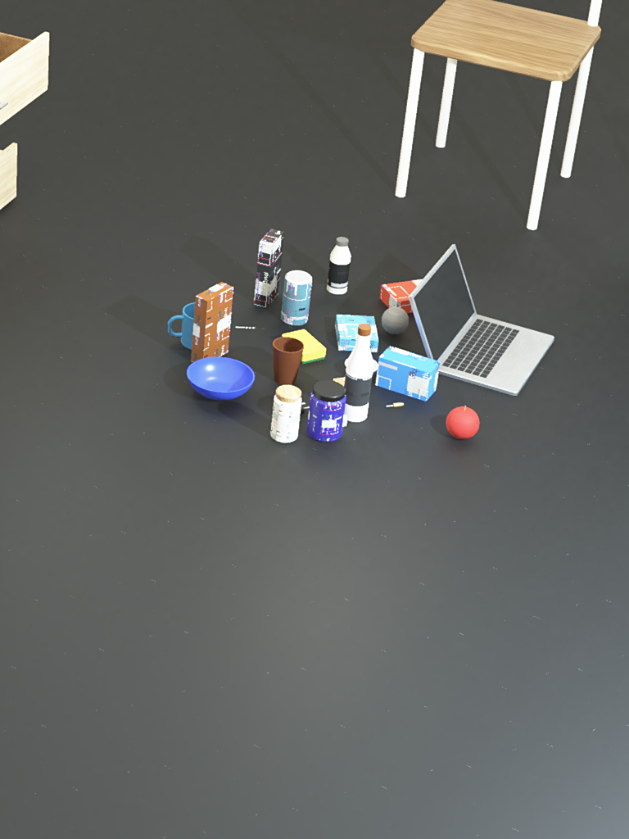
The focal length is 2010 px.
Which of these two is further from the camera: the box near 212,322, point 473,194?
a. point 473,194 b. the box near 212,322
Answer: a.
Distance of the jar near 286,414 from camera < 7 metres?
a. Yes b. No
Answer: a.
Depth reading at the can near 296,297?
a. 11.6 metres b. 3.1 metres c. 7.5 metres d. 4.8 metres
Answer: d.
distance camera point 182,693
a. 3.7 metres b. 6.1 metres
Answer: a.
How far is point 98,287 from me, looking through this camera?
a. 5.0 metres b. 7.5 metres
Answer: a.
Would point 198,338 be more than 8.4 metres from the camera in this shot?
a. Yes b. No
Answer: b.
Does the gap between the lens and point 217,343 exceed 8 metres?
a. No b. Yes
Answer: a.
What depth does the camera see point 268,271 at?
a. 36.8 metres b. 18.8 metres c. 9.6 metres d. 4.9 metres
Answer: d.
